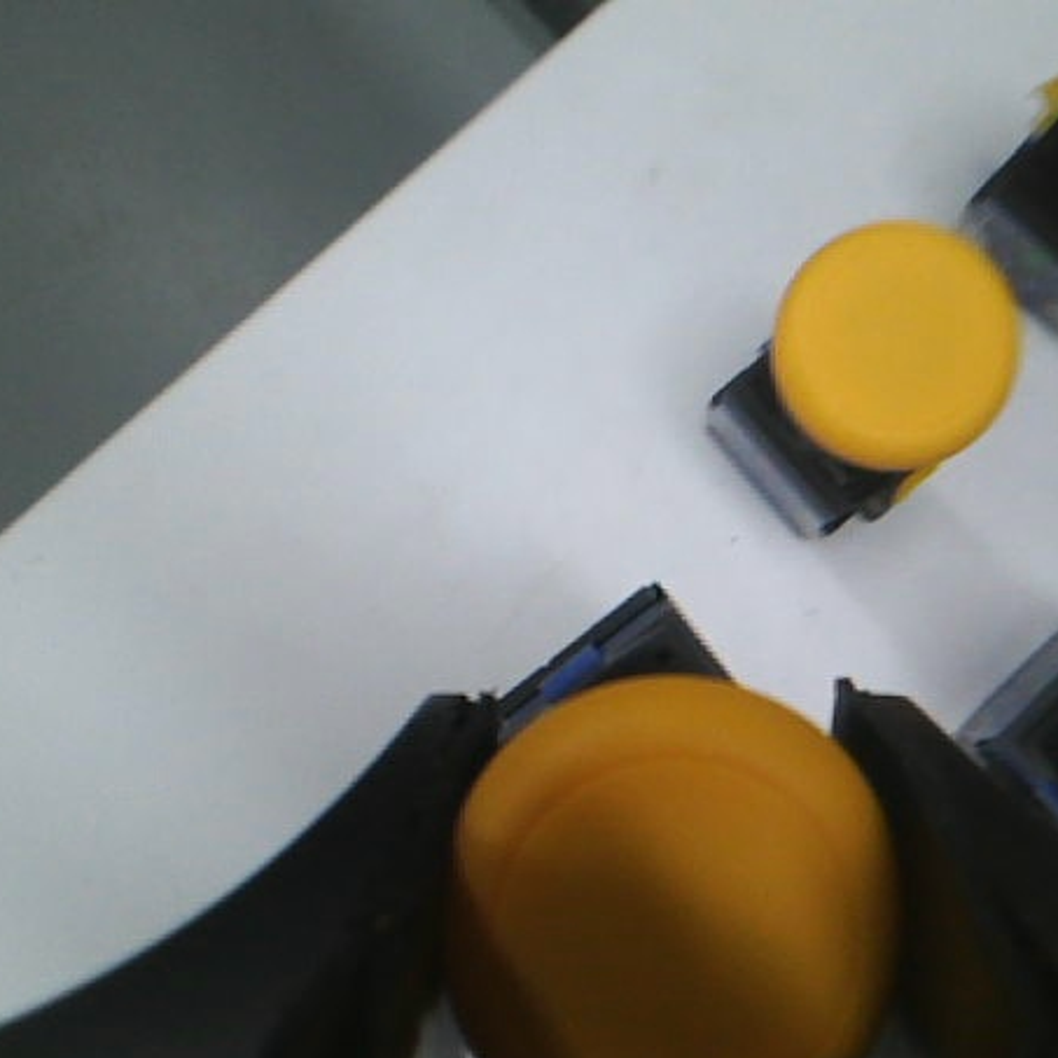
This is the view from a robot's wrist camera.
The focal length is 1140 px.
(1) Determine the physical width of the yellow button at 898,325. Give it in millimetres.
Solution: Something like 37 mm.
